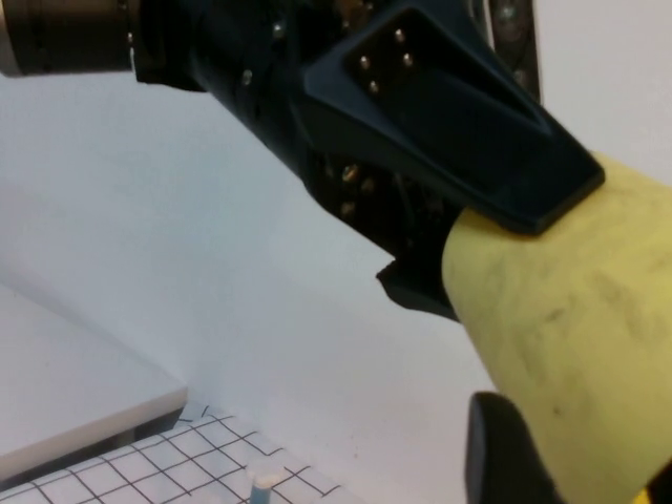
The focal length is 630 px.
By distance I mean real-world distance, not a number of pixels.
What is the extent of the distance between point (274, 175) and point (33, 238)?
1.783 feet

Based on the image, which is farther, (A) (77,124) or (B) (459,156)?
(A) (77,124)

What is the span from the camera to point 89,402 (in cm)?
79.0

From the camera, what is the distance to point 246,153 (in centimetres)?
75.6

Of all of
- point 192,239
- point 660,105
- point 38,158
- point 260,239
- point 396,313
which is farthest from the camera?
point 38,158

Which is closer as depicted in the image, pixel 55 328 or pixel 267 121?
pixel 267 121

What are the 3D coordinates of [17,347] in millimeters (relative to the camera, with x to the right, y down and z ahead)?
(-437, 112, 888)

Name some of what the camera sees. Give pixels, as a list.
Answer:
- cup [567, 316]

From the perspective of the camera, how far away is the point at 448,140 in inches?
5.99

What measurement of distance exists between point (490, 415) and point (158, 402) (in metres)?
0.772

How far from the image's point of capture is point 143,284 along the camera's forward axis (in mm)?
917

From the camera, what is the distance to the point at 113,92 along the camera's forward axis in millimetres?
868

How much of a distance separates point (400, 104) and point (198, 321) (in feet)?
2.427

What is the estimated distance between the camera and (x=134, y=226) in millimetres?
903

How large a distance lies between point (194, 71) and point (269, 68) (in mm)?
55

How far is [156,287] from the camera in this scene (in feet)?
2.953

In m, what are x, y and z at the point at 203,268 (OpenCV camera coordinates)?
(-0.172, 0.003, 0.839)

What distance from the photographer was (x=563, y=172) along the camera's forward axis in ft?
0.468
